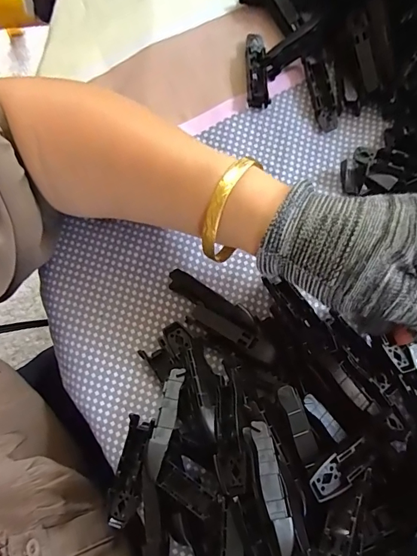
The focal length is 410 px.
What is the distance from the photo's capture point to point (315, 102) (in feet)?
1.16

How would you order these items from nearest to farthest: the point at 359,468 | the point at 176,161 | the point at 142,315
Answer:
the point at 359,468
the point at 176,161
the point at 142,315

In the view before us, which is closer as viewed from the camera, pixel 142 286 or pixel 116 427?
pixel 116 427

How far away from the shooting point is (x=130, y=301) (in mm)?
290

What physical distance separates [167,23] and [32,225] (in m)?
0.22

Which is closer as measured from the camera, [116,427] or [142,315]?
[116,427]

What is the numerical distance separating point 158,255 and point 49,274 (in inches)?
3.13

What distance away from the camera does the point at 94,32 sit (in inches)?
15.37

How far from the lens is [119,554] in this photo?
0.27 metres

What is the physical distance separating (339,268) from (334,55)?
0.26m

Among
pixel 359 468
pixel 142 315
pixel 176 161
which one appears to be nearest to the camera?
pixel 359 468

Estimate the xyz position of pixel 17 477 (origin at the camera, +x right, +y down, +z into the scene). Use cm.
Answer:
(-11.8, 12.5, 23.3)

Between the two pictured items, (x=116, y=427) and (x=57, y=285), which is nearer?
(x=116, y=427)

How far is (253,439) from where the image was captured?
0.637 feet

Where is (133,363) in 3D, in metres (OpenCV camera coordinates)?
(-0.052, 0.062, 0.273)

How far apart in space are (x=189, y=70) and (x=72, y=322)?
0.730 feet

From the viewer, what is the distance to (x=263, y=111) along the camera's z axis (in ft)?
1.17

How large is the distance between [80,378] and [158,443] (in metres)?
0.09

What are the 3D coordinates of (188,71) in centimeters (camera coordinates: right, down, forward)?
(-1.5, -15.3, 37.0)

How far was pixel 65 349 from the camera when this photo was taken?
28.2 cm

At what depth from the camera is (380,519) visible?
205mm

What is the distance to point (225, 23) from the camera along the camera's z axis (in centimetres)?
39.3

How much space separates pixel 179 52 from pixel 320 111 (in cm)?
12.4
